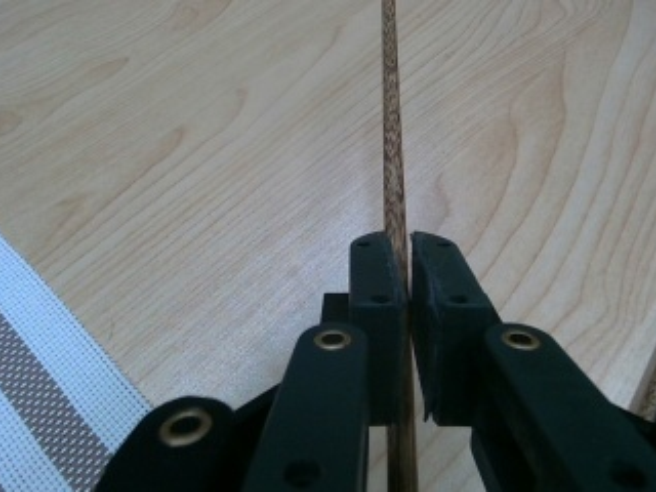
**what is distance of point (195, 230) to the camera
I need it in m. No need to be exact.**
0.16 meters.

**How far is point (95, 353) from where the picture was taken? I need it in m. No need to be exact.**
0.14 meters.

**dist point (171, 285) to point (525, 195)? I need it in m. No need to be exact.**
0.13 meters.

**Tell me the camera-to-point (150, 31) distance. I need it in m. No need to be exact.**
0.22 meters.

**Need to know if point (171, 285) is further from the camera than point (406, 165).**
No.

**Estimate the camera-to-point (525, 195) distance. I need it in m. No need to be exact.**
0.16 meters.

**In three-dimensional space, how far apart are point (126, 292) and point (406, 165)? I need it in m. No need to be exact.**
0.11 meters.

